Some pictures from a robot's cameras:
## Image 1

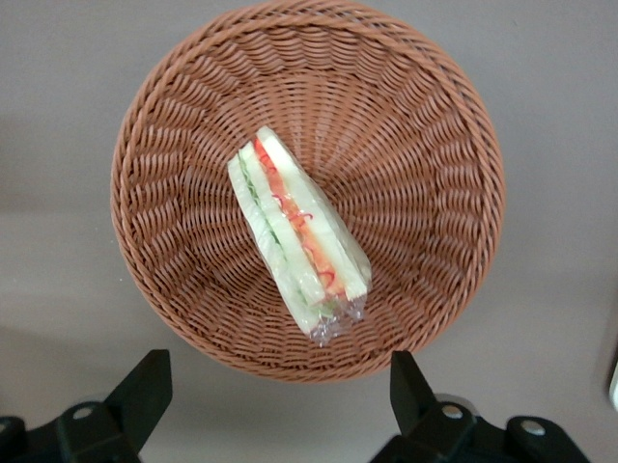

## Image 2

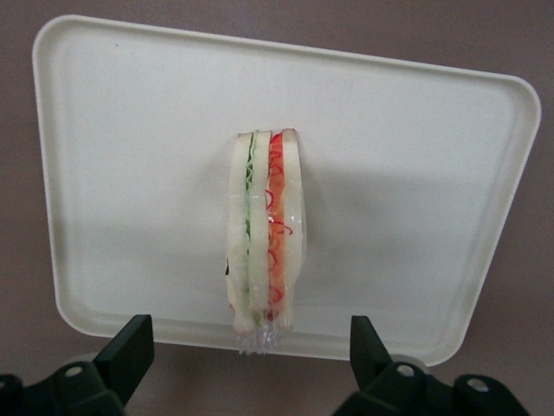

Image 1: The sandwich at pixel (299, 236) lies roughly 3.5 inches from the fingertips.
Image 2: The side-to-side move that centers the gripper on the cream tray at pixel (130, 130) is 4.1 inches left.
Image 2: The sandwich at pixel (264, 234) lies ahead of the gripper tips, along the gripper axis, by 1.8 inches.
